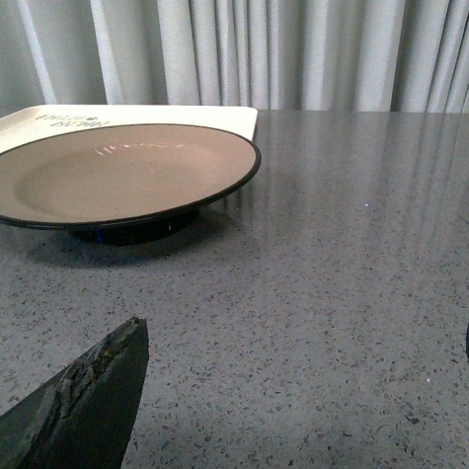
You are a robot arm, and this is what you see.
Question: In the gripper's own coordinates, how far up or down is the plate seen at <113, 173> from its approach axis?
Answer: down 65 millimetres

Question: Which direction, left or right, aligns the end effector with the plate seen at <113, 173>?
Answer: left

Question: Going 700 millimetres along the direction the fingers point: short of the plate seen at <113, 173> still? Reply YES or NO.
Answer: NO

